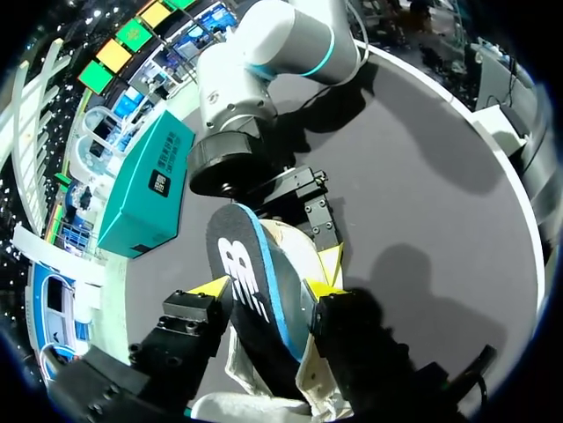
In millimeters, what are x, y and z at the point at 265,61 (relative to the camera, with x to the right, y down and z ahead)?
(-11, -181, 175)

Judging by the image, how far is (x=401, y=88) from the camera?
0.773ft

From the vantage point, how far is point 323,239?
0.16 meters

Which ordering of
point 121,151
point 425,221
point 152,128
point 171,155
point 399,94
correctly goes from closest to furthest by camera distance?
point 425,221 < point 399,94 < point 171,155 < point 152,128 < point 121,151

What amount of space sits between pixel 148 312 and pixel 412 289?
0.53 m

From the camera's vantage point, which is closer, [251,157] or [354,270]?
[251,157]

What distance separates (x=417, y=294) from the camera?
137 mm

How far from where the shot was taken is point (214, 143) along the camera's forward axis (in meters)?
0.13

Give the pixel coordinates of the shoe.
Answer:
[296,248]

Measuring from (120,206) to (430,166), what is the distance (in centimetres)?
79.2

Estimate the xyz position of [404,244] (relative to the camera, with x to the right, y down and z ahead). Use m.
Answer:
(0.143, 0.038, 0.166)

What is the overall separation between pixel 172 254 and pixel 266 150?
32.8cm

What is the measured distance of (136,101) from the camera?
4.07 metres

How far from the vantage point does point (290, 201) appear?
0.18 meters

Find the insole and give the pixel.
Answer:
(246, 264)

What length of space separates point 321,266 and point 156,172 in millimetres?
401

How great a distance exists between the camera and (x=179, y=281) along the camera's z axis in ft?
1.03

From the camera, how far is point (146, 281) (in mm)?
381

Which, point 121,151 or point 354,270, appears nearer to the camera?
point 354,270
